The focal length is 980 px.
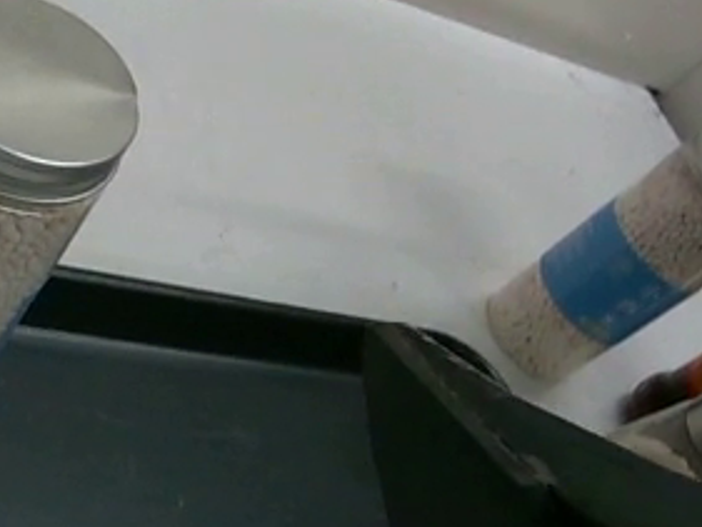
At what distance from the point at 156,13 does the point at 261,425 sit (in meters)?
0.25

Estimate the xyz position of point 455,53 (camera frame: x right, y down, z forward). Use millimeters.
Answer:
(73, -151, 722)

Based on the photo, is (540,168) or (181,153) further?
(540,168)

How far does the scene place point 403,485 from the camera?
0.422 ft

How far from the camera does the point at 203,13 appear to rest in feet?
1.84

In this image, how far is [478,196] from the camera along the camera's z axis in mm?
618

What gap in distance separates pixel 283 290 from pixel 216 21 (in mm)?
192

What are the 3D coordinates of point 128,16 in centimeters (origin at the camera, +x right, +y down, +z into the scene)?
(-12.0, -13.5, 51.5)

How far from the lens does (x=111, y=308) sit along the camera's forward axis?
0.37 meters

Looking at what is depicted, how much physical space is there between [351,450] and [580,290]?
152 mm

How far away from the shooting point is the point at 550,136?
73.1 centimetres

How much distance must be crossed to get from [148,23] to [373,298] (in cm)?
19.3

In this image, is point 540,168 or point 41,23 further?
point 540,168

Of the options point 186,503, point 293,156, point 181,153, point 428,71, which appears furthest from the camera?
point 428,71

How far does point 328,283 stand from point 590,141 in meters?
0.35

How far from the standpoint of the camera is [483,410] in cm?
10.7

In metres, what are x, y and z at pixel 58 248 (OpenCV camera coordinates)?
(-0.074, -0.004, 0.241)

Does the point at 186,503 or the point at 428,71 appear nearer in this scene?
the point at 186,503

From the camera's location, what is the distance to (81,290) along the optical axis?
0.36 metres

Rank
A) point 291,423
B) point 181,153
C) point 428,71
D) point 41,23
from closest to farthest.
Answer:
point 41,23
point 291,423
point 181,153
point 428,71

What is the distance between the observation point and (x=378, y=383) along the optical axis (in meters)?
0.14

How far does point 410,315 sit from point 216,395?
14.2cm

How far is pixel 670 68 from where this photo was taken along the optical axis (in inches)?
36.65
